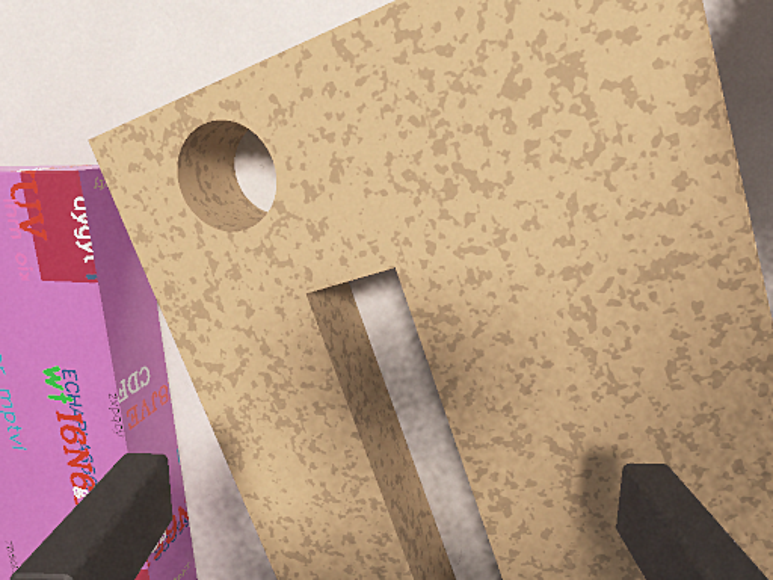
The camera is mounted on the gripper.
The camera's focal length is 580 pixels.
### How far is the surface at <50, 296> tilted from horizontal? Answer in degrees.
0

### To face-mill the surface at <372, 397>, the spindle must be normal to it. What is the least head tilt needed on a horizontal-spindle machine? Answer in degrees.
0

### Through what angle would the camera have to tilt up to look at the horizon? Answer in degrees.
68

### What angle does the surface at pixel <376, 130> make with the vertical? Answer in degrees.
90

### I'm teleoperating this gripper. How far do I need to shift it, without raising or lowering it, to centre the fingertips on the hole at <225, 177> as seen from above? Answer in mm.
85

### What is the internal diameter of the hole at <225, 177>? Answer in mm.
31

